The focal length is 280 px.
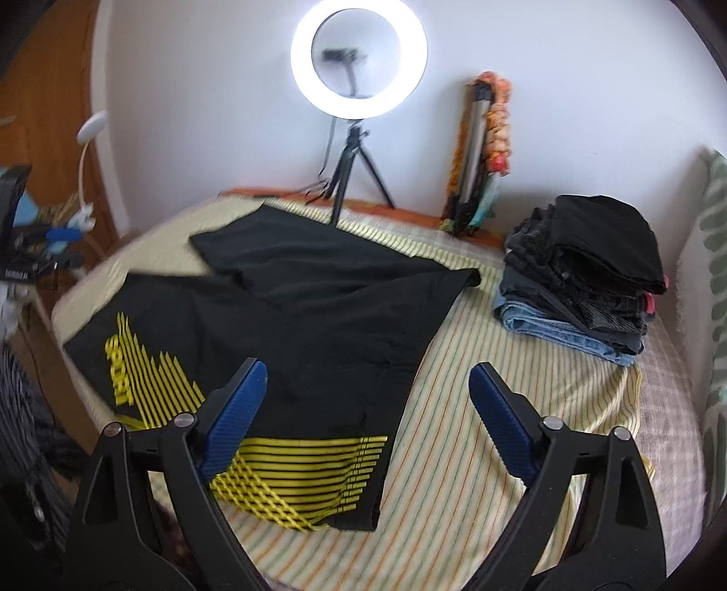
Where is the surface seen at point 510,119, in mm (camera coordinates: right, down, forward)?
(276, -318, 409)

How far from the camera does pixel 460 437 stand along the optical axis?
0.698ft

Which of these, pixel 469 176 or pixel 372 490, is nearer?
pixel 372 490

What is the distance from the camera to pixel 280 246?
17.00 inches

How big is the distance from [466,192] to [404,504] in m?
0.475

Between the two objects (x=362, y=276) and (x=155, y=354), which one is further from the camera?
(x=362, y=276)

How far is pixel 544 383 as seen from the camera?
0.817ft

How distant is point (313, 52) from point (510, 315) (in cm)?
57.8

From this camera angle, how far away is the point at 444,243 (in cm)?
48.8

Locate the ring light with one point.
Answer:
(359, 59)

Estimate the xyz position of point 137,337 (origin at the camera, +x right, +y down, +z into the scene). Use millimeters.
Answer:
(-291, 63, 270)

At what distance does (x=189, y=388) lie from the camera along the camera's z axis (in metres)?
0.230

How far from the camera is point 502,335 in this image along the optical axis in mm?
313

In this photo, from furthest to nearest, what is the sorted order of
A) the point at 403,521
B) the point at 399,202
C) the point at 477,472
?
the point at 399,202 → the point at 477,472 → the point at 403,521

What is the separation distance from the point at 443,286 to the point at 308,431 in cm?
23.5

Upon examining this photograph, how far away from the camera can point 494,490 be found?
16.8 cm

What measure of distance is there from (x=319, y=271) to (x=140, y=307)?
27.9 cm

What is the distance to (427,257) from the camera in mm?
409
